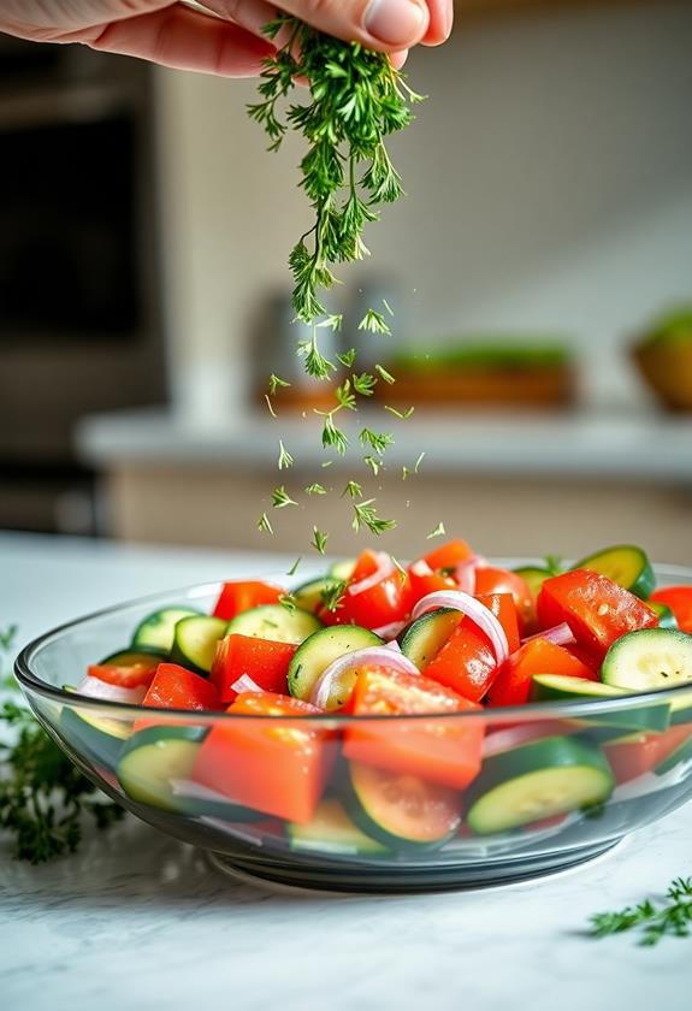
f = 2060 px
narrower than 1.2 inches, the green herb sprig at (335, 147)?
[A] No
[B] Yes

[A]

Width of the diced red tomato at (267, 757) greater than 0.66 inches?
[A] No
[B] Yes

[B]

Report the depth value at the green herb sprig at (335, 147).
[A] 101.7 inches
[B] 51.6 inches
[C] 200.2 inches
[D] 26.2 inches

[D]

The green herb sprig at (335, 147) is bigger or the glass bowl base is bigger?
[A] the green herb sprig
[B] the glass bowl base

[B]

